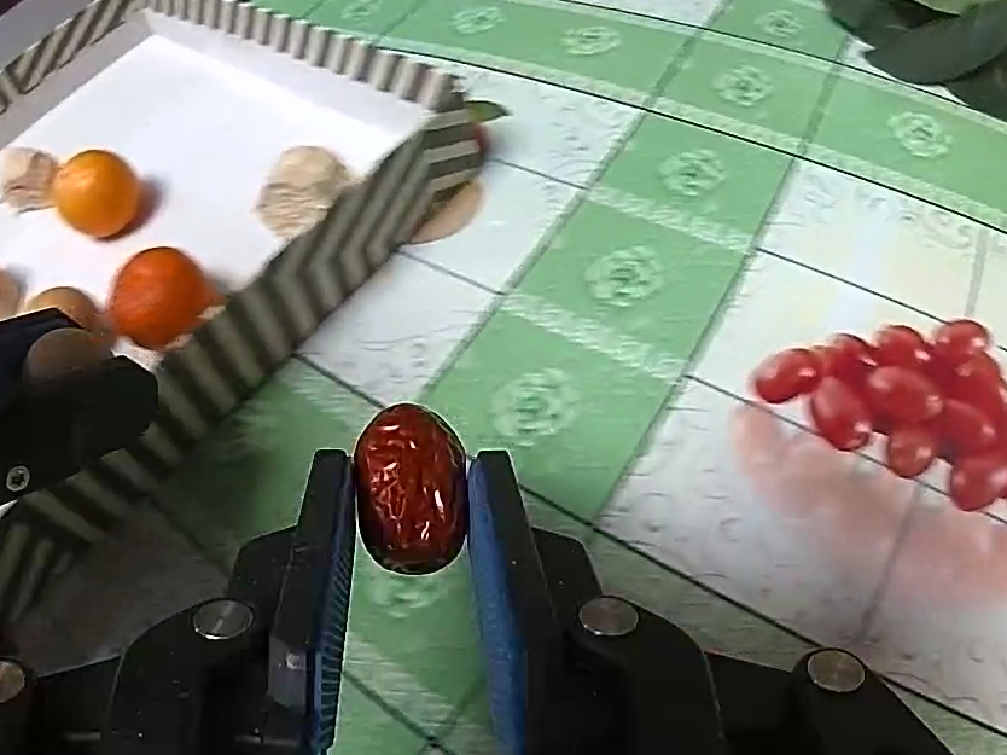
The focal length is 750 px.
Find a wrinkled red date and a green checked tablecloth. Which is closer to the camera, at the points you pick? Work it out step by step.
Wrinkled red date: at (409, 489), depth ≈ 11.3 cm
Green checked tablecloth: at (850, 203), depth ≈ 19.9 cm
Depths: 11.3 < 19.9
Closer to the camera: wrinkled red date
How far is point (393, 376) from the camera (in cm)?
20.6
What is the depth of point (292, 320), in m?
0.21
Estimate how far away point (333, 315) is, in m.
0.23
